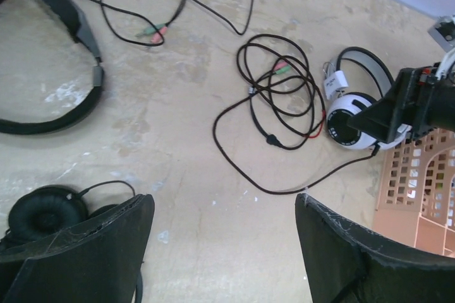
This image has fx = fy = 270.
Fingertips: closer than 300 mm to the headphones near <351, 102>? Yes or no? No
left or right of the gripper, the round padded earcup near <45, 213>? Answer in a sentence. To reach the round padded earcup near <45, 213>, the hand has to go left.
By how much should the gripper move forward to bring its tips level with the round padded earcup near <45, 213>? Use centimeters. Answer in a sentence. The approach-axis offset between the TCP and the round padded earcup near <45, 213> is 6.0 cm.
